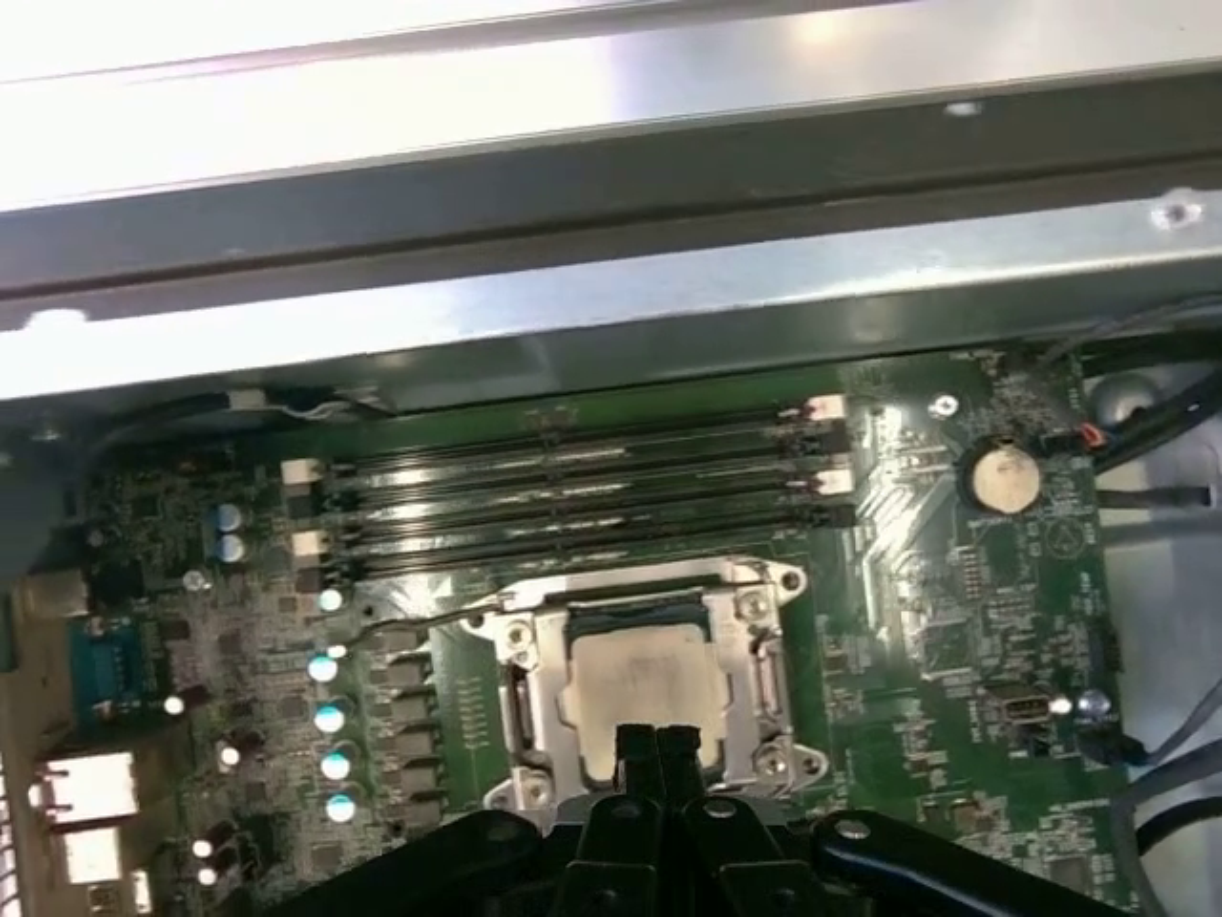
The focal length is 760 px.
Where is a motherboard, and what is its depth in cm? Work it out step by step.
Position in the image: (354, 635)
Edge pixels: (68, 638), (1110, 627)
Size in pixels = √((1110 − 68)² + (638 − 627)²) = 1042 px
Actual size ≈ 30.4 cm
Distance = focal length × actual size ÷ size in pixels = 760 × 30.4 ÷ 1042 = 22.2 cm
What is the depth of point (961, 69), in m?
0.251
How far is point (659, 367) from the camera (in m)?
0.198
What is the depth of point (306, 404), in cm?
19.9
